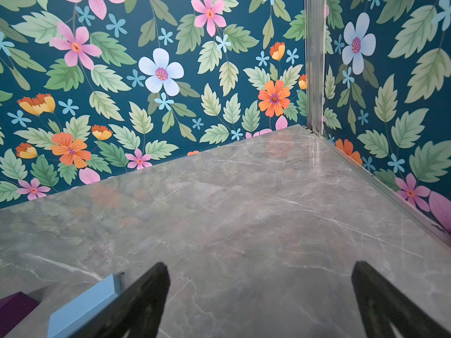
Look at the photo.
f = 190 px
Operator: How far should the hand move laterally to line up with the blue block, in centimetres?
Robot: left: 19.3
Operator: How far should the end effector advance along its axis to be level with the blue block, in centimetres? Number only.
Robot: 5.0
